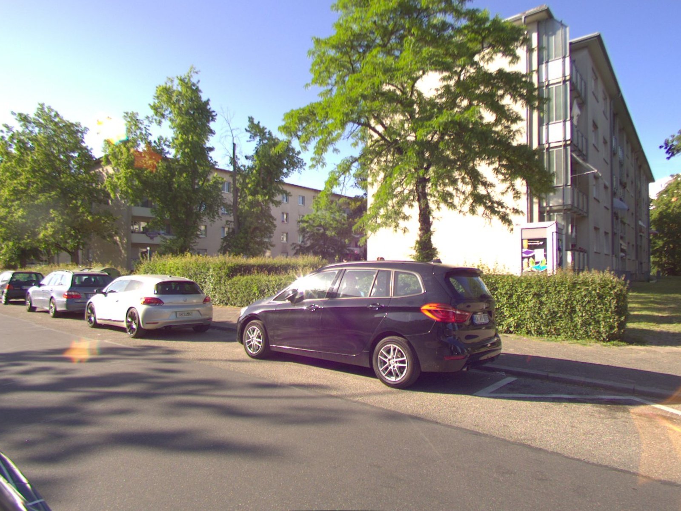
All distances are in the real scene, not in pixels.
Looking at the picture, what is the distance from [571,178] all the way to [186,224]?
31.6 metres

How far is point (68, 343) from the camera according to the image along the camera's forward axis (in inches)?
336

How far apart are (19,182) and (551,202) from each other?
1705 inches

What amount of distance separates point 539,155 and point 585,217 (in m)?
8.78

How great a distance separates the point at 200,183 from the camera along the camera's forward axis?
1642 inches

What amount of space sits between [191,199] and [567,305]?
35.9 metres

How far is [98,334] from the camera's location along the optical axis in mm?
10000

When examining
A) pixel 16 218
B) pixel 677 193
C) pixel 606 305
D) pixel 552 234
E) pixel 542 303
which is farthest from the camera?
pixel 677 193

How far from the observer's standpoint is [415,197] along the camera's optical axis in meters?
13.3

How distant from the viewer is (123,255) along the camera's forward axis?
4341 cm

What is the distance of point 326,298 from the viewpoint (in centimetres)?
619

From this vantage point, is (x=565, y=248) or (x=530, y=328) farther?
(x=565, y=248)

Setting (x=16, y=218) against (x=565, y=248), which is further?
(x=16, y=218)

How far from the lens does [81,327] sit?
11170mm

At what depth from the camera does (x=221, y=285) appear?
51.8 feet

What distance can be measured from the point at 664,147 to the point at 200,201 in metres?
39.6

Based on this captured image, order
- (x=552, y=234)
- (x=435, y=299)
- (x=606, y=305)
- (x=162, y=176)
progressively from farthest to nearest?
(x=162, y=176) > (x=552, y=234) > (x=606, y=305) > (x=435, y=299)

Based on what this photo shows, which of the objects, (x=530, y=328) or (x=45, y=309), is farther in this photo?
(x=45, y=309)

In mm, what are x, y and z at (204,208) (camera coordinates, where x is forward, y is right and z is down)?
(41389, -13360, -4495)

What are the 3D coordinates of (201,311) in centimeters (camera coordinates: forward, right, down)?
(967, -317, 124)

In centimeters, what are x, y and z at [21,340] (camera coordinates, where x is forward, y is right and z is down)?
(899, -679, 175)

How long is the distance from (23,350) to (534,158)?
44.8ft

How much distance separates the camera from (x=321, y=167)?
57.7 ft
